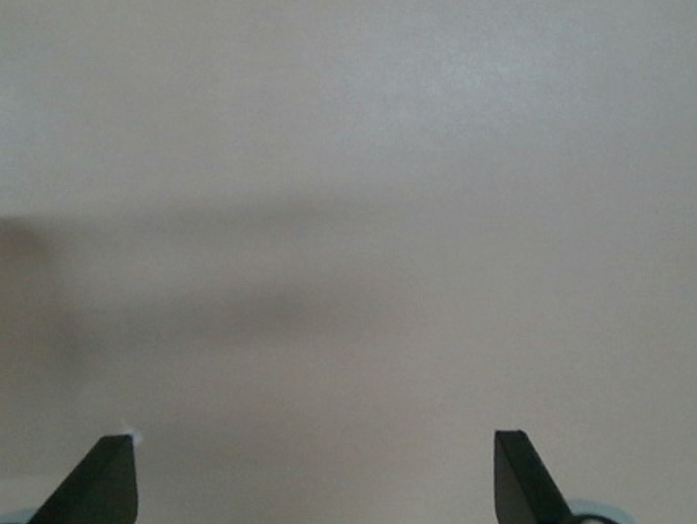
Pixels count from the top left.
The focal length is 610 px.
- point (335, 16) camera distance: 52.7 centimeters.
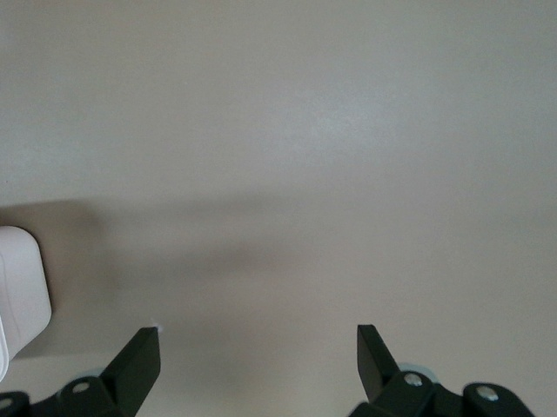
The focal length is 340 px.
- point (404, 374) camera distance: 10.8 centimeters.
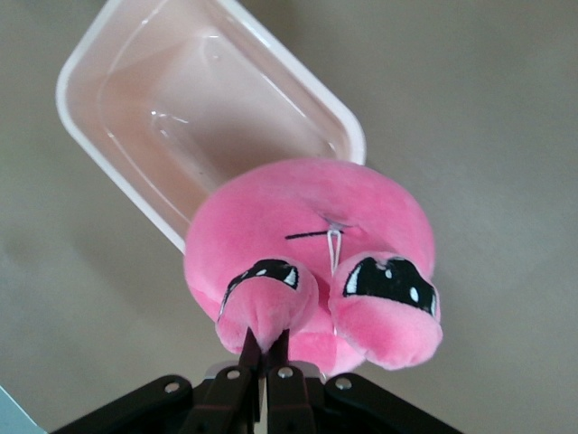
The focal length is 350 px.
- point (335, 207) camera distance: 22.8 centimeters.
